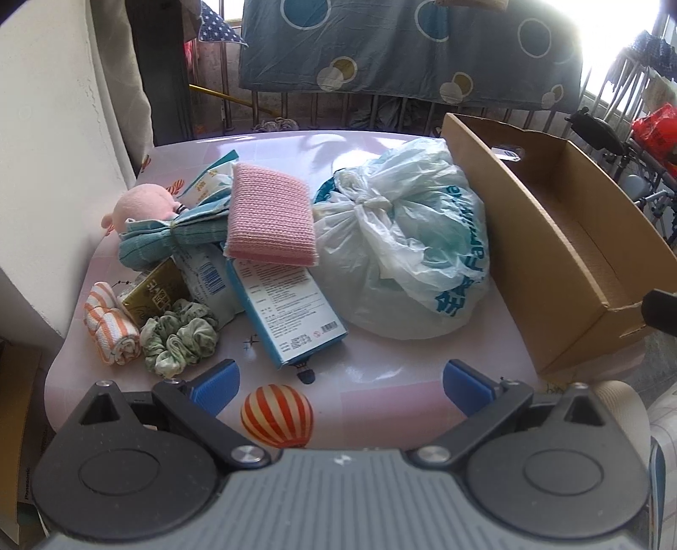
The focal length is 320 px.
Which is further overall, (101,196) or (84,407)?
(101,196)

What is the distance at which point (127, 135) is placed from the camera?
1.394 feet

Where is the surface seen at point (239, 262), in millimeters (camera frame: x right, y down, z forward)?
(-95, -24, 279)

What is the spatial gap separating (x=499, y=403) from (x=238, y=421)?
229 millimetres

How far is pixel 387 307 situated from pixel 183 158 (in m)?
0.48

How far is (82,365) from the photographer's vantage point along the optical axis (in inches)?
9.98

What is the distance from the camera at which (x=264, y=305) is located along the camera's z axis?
10.52 inches

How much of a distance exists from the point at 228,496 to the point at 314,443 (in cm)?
21.4

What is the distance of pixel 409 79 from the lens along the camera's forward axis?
1240 millimetres

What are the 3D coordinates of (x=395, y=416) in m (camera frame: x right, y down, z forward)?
(0.046, 0.111, 0.258)

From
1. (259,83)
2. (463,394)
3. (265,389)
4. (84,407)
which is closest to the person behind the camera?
(84,407)

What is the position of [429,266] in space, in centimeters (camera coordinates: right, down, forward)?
(7.9, -2.0, 28.2)

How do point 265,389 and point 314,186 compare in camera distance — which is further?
point 314,186

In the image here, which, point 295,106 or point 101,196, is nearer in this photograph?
point 101,196

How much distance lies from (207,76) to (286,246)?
1550 millimetres

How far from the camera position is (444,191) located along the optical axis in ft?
1.05

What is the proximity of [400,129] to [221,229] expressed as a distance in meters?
1.51

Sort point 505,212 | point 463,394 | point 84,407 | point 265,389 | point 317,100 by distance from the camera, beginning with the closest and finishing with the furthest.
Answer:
point 84,407 → point 463,394 → point 265,389 → point 505,212 → point 317,100

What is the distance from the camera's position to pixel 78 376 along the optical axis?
24.5 centimetres

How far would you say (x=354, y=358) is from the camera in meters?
0.29

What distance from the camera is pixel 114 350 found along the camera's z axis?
0.768ft

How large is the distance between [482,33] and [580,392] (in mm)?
1643

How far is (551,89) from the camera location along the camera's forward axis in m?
1.17
